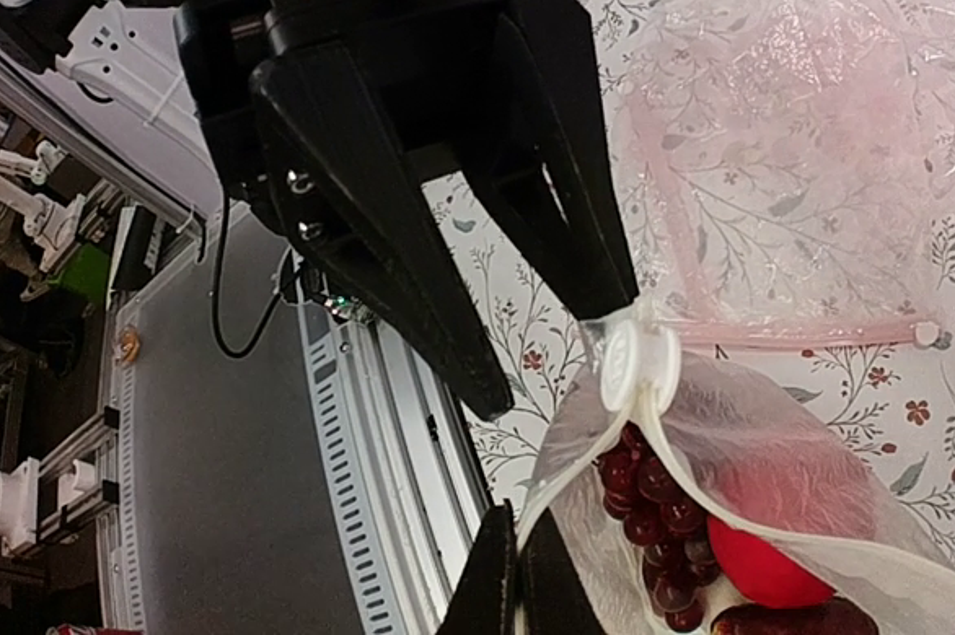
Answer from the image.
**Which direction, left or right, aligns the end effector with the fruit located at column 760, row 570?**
Right

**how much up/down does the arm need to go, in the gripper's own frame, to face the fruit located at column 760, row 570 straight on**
Down: 0.101 meters

